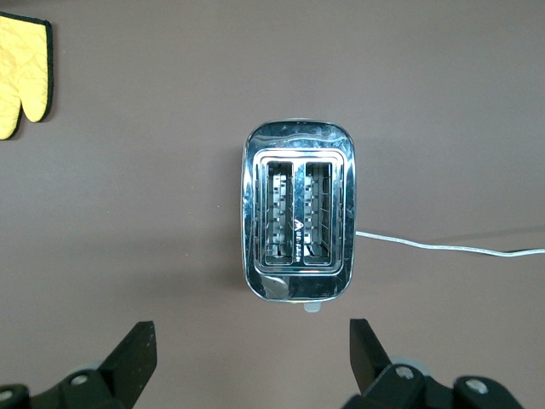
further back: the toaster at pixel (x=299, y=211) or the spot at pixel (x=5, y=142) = the spot at pixel (x=5, y=142)
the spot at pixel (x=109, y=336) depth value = 640 mm
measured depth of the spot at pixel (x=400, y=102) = 613 mm
